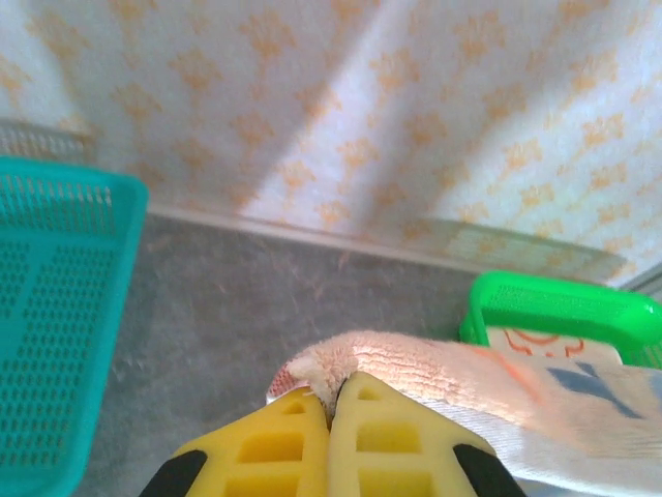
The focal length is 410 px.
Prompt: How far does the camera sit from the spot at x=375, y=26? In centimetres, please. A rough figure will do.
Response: 41

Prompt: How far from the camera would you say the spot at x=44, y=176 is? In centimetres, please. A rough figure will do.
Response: 47

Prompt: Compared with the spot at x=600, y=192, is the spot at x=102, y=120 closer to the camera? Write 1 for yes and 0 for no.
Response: 1

